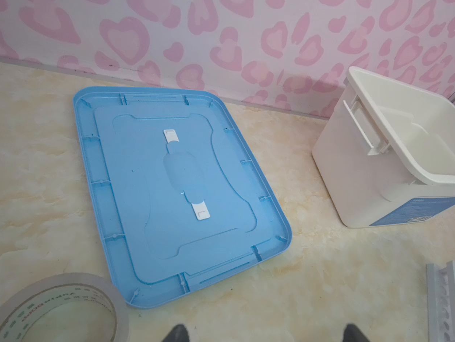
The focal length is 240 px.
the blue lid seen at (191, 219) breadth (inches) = 10.1
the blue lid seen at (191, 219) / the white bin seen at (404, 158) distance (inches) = 11.7
